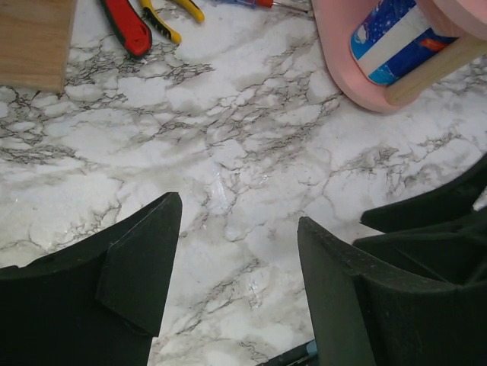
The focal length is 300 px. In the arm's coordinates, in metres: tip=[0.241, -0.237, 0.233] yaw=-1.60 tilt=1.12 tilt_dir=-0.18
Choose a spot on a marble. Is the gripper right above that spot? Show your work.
Marble: at (233, 120)
Going straight down, the gripper lands at: (188, 241)
Offset right in the image: about 0.054 m
Offset up in the image: about 0.160 m
Image right, in the arm's axes = (cos(yaw), sin(yaw)) = (cos(-1.60), sin(-1.60)) = (-0.029, -1.000)
Image up, in the arm's axes = (-sin(yaw), cos(yaw)) = (1.000, -0.029)
Move = offset right * image right + offset up * image up = 0.054 * (-0.029, -1.000) + 0.160 * (1.000, -0.029) = (0.158, -0.059) m
Goal = tip + move = (0.241, -0.237) + (0.158, -0.059) = (0.399, -0.296) m
Length of the move = sqrt(0.158^2 + (-0.059)^2) = 0.169 m
Lined up (within 0.02 m)? 0.169 >= 0.02, so no
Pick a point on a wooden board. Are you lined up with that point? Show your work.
Wooden board: at (36, 27)
Going straight down, the gripper lands at: (188, 241)
Offset right in the image: about -0.185 m
Offset up in the image: about 0.241 m
Image right, in the arm's axes = (cos(yaw), sin(yaw)) = (cos(-1.60), sin(-1.60)) = (-0.029, -1.000)
Image up, in the arm's axes = (-sin(yaw), cos(yaw)) = (1.000, -0.029)
Move = offset right * image right + offset up * image up = -0.185 * (-0.029, -1.000) + 0.241 * (1.000, -0.029) = (0.246, 0.178) m
Goal = tip + move = (0.241, -0.237) + (0.246, 0.178) = (0.487, -0.059) m
Length of the move = sqrt(0.246^2 + 0.178^2) = 0.304 m
Lined up (within 0.02 m)? 0.304 >= 0.02, so no
